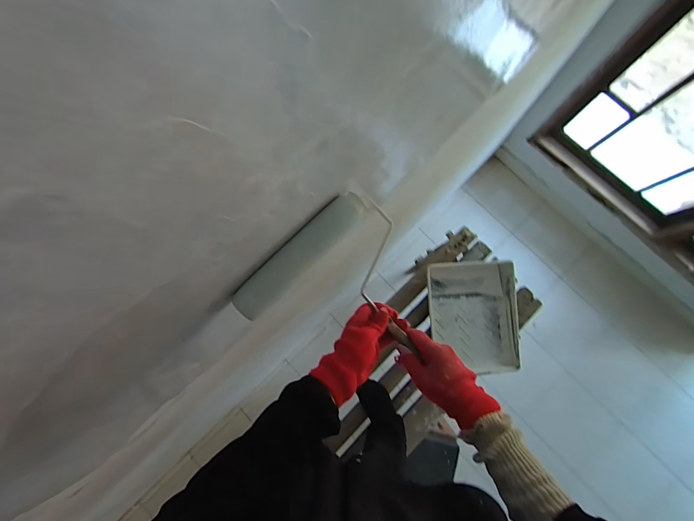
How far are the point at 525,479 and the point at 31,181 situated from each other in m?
0.501

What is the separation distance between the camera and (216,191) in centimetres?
28.2

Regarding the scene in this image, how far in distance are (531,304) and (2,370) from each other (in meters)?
1.241

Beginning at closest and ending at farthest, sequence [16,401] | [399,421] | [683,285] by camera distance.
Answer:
[16,401]
[399,421]
[683,285]

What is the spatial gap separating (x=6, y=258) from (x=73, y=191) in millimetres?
52

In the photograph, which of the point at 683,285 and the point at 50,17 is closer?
the point at 50,17

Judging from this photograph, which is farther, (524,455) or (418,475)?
(418,475)

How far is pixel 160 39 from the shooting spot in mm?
158

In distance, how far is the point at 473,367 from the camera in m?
1.087

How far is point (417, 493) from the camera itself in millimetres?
364

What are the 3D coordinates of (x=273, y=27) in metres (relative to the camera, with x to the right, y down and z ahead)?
(-0.042, -0.135, 0.198)

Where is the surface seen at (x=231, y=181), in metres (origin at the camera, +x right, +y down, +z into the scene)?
(-0.096, -0.066, 0.288)

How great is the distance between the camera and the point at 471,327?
43.59 inches

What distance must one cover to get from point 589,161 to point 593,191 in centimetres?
16.6

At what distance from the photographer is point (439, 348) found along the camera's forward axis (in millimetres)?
481

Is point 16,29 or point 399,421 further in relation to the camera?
point 399,421

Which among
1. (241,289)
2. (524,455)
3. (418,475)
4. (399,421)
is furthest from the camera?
(418,475)

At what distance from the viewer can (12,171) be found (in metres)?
0.152

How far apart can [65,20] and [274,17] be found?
105mm

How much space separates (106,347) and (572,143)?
7.221ft

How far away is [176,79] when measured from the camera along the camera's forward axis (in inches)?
7.05

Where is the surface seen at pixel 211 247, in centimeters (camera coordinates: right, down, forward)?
(-13.8, -1.4, 35.2)

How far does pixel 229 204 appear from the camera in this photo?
31.1 cm
